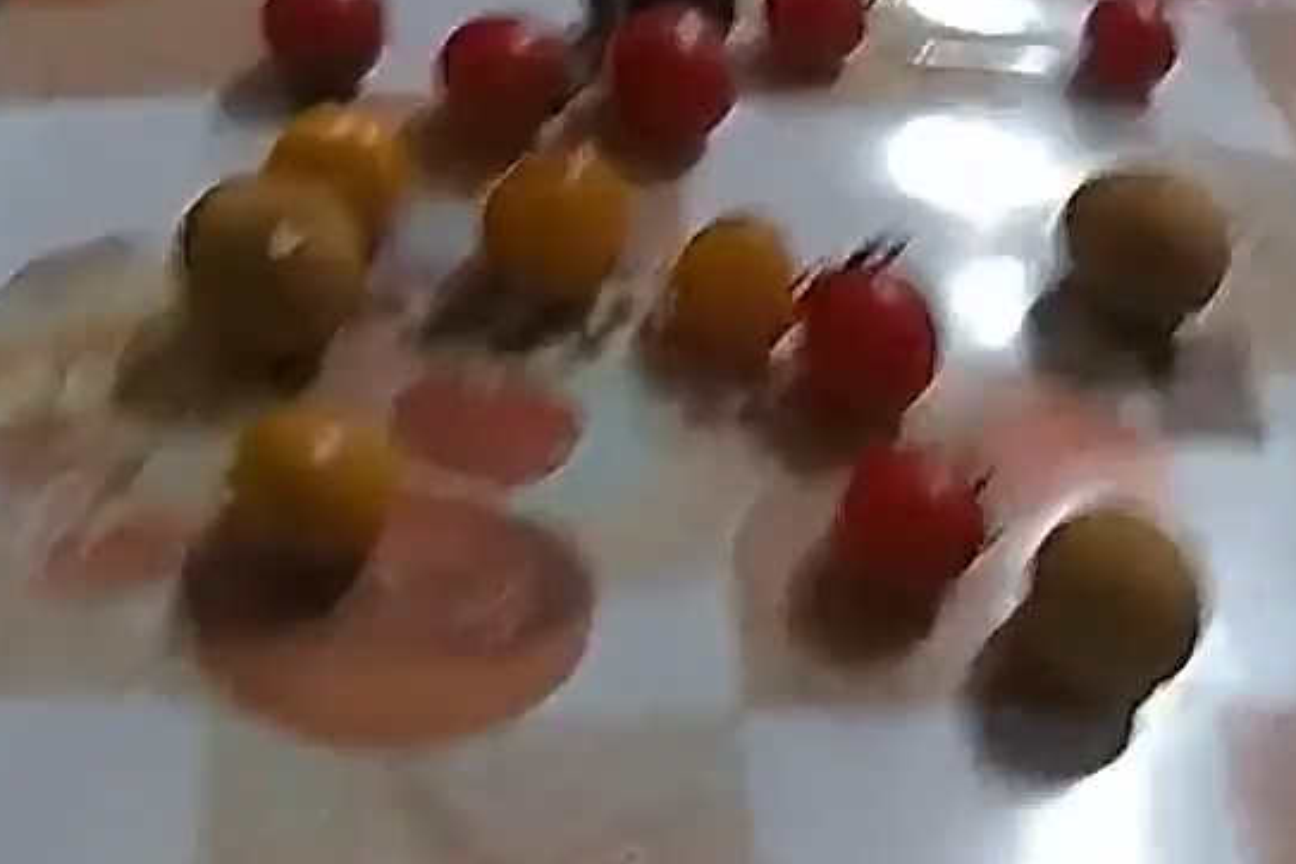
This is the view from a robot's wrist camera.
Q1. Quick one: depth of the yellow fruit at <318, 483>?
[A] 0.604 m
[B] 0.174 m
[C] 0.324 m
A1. B

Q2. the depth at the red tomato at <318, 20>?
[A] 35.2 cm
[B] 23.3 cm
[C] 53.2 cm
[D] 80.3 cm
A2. B

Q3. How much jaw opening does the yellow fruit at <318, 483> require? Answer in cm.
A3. 2.0 cm

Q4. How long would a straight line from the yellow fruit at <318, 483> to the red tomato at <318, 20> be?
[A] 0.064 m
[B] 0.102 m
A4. B

